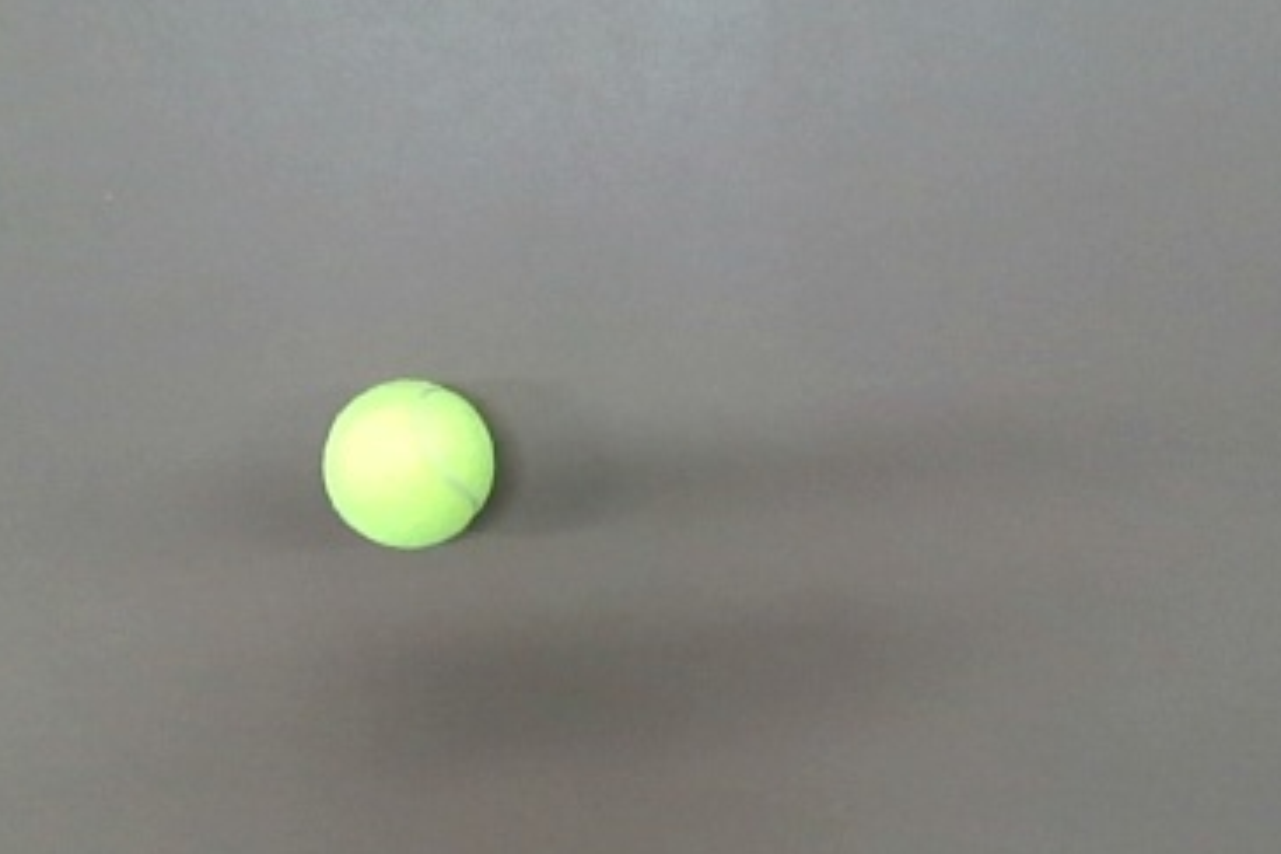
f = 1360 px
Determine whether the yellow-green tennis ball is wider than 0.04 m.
yes
